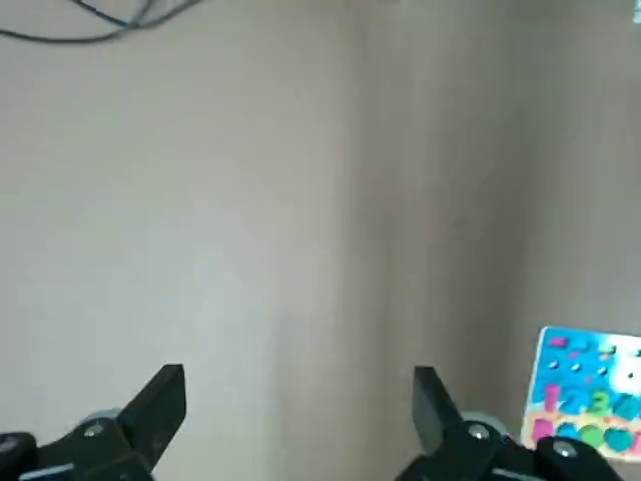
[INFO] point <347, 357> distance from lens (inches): 21.3
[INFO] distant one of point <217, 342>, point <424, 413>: point <217, 342>
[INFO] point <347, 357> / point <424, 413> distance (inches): 17.1
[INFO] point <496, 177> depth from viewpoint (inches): 20.6
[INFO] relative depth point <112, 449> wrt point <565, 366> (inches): -17.9
